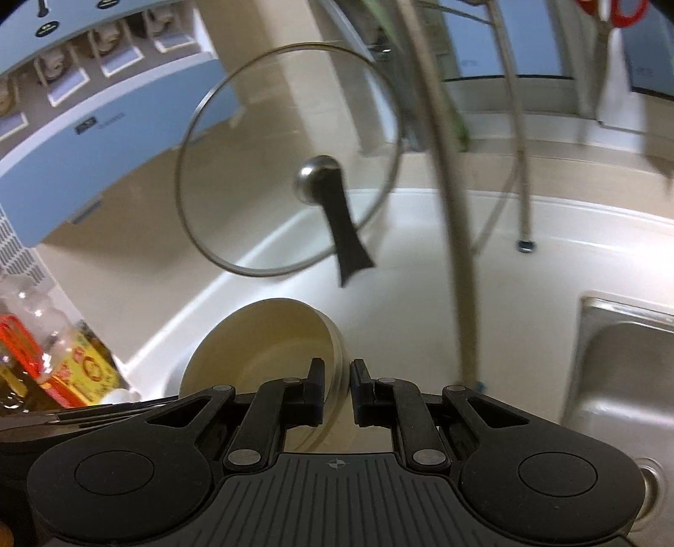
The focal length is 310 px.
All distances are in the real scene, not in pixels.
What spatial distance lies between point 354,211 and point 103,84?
0.45m

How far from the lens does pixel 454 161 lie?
0.13m

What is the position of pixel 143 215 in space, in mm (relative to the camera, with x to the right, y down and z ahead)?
(-247, -98, 345)

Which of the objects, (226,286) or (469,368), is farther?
(226,286)

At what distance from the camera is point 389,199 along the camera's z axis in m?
0.51

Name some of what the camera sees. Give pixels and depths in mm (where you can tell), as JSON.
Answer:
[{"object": "glass pot lid", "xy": [287, 168]}, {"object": "steel sink", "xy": [624, 370]}, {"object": "rack", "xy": [458, 252], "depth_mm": 160}]

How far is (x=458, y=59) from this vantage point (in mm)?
419

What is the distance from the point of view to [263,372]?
7.66 inches

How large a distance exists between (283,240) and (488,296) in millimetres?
330

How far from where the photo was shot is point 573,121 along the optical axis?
31.4 centimetres

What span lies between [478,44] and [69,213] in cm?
63.6

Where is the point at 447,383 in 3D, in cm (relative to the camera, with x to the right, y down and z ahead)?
(10.5, 8.6, 27.4)

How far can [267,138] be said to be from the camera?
1.525ft

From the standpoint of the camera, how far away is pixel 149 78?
243 millimetres

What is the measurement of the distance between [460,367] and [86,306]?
16.44 inches

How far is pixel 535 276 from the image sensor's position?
33.3 cm

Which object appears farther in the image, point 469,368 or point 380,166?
point 380,166

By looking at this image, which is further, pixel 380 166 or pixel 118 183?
pixel 380 166
